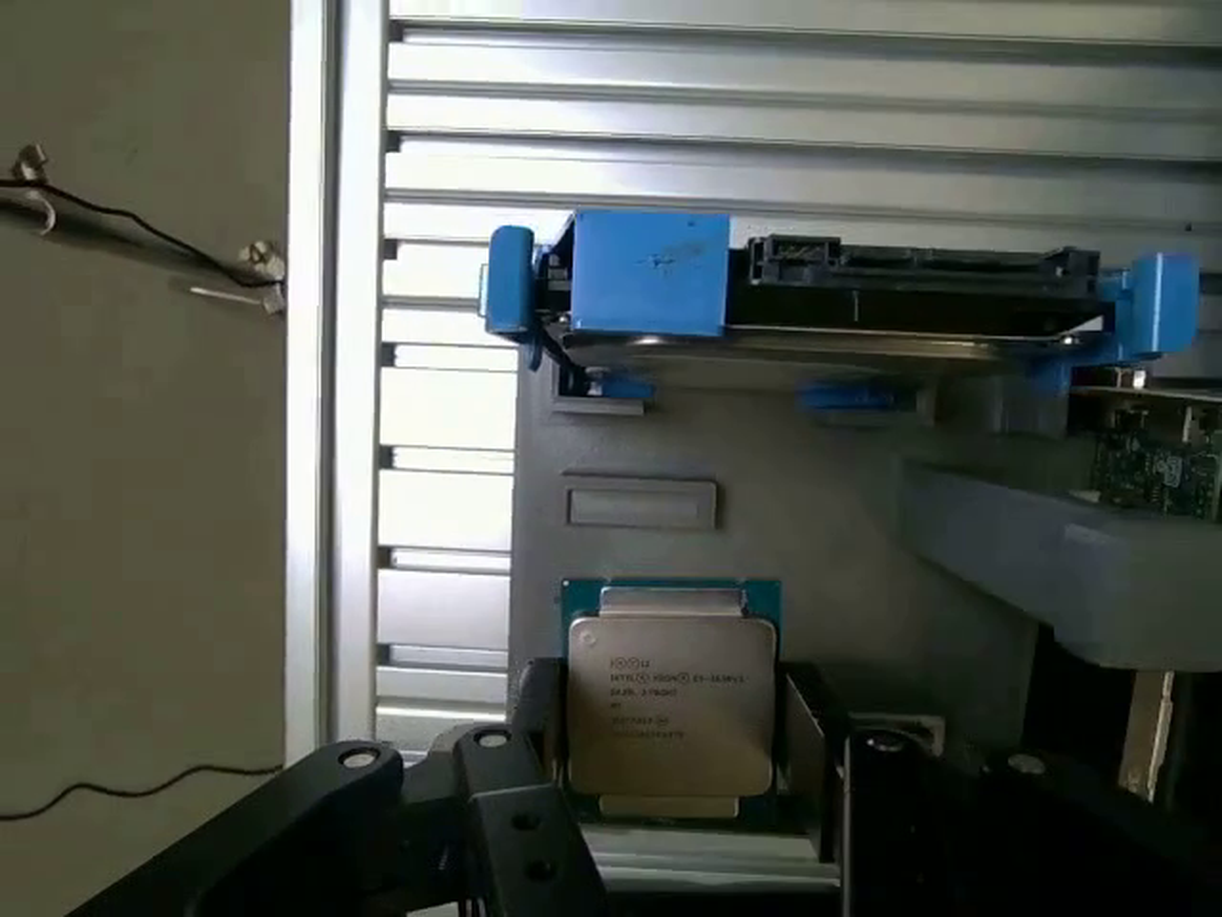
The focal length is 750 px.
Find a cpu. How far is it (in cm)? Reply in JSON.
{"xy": [671, 703], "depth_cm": 14.2}
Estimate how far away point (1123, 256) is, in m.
0.275
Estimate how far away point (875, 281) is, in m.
0.126
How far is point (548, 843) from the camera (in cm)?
8.0
